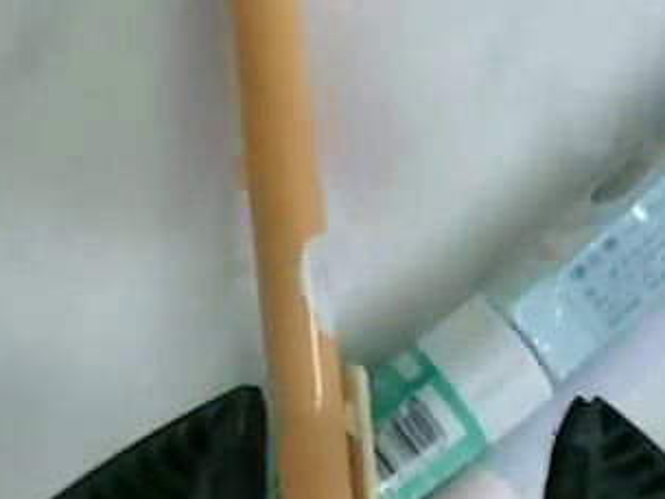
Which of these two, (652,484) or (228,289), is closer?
(652,484)

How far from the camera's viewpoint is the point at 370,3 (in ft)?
0.521

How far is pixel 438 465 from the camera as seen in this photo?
160mm

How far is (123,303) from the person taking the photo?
158 millimetres

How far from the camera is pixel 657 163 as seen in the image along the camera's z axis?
16.5 cm

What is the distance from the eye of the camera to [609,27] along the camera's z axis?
167 mm

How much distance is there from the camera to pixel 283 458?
13.8 centimetres

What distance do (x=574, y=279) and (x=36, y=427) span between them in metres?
0.090

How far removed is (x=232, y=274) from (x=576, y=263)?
0.184 feet

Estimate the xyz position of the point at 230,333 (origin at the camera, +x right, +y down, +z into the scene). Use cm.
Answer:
(-1.7, 1.4, 16.3)

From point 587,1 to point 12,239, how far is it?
0.332 ft

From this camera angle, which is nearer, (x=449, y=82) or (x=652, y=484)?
(x=652, y=484)

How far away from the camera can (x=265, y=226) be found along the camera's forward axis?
0.484 feet

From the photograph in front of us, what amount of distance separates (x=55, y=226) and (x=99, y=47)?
0.029 m

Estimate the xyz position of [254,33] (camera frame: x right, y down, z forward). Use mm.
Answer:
(-12, -32, 148)

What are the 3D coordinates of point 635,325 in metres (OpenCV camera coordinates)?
(0.051, 0.013, 0.168)

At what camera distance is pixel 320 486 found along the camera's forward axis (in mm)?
137

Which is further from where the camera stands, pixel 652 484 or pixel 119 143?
pixel 119 143

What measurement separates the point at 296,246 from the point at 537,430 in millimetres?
56

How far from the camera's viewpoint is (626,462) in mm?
115

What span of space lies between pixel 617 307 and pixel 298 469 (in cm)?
6.2
